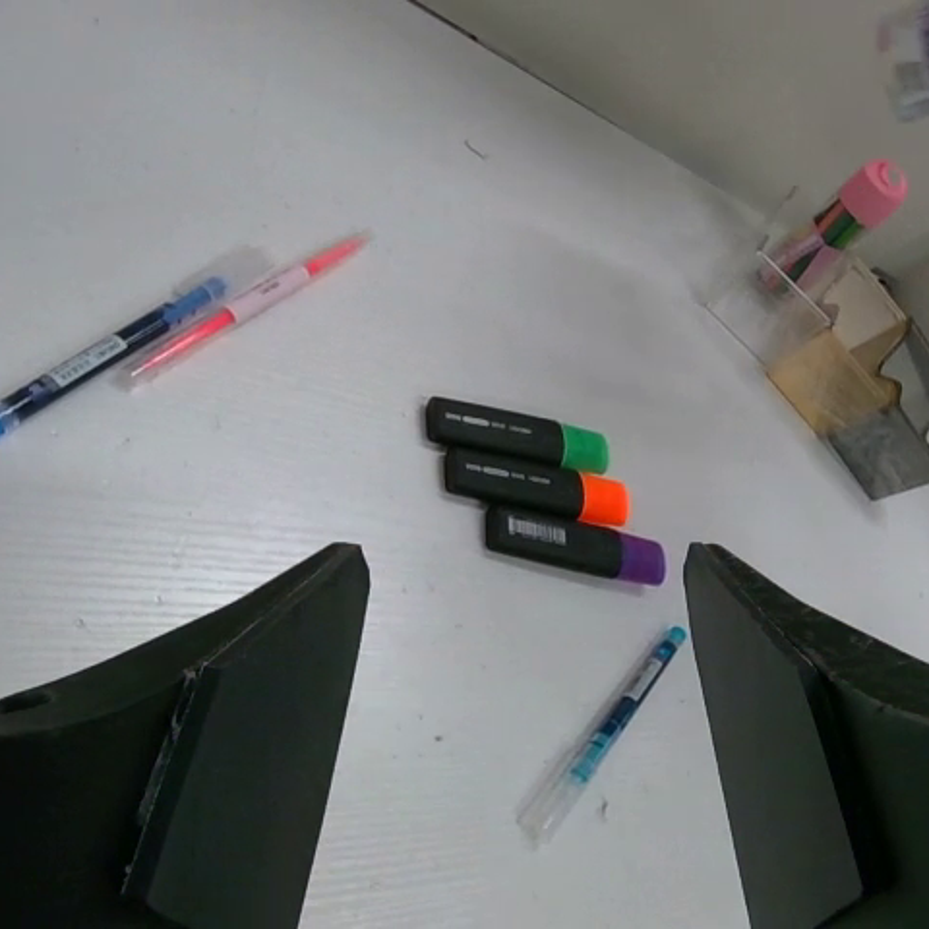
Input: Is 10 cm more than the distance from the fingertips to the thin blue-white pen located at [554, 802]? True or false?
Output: false
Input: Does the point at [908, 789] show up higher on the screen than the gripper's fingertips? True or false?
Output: false
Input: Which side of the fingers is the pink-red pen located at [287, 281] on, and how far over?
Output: 11.3 cm left
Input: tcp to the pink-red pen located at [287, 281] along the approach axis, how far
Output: approximately 20.1 cm
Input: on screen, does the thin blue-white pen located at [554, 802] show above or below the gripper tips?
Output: below
